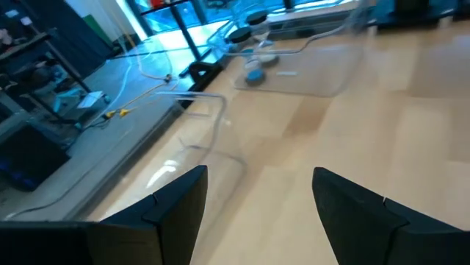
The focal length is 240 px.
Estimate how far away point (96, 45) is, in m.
4.527
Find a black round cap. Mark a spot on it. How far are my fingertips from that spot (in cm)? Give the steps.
Where the fingertips would meet: pixel (259, 176), depth ≈ 11.0 cm
Black round cap: pixel (240, 35), depth ≈ 42.2 cm
Forward = object depth − fingertip depth = 42.2 − 11.0 = 31.2 cm
Right of the fingertips ≈ -0.4 cm
Down from the fingertips ≈ -19.5 cm
Straight-line distance = √(forward² + right² + down²) = √(31.2² + (-0.4)² + (-19.5)²) = 36.8 cm
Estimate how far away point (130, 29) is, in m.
4.875
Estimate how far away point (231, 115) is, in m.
0.437
